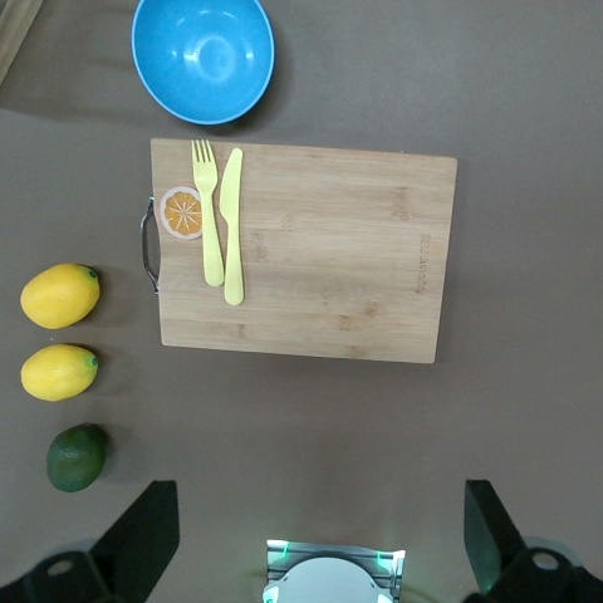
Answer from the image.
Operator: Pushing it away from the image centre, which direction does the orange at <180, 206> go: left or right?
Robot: left
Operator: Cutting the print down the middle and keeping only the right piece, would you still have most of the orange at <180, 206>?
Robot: no
